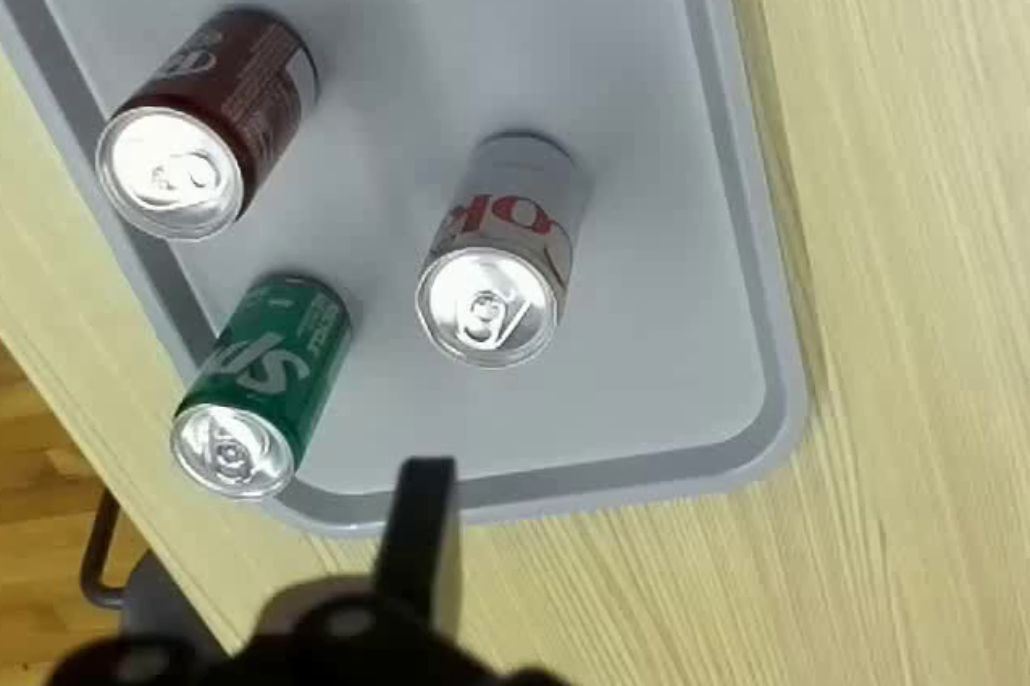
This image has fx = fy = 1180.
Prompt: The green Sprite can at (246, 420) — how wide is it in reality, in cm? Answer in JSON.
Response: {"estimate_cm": 5.4}

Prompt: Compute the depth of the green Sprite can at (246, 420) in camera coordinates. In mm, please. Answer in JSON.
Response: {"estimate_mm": 492}

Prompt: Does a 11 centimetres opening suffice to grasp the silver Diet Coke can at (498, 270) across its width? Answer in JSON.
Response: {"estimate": true}

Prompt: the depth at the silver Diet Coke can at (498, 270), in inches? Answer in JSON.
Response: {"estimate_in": 17.3}

